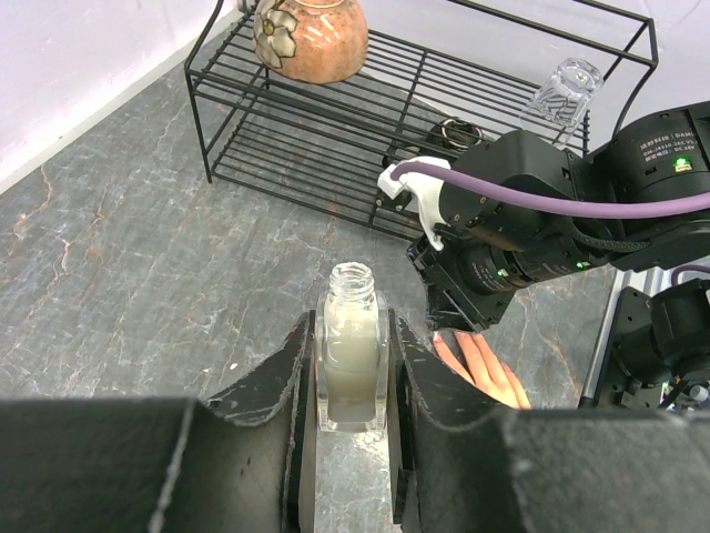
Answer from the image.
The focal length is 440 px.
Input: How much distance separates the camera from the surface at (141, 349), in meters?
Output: 0.450 meters
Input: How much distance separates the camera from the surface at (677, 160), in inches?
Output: 9.1 inches
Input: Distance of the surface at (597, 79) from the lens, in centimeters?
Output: 44.5 centimeters
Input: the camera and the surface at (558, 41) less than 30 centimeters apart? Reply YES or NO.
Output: NO
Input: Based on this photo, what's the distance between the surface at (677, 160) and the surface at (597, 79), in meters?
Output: 0.264 meters
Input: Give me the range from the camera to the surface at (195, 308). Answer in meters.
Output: 0.480 meters
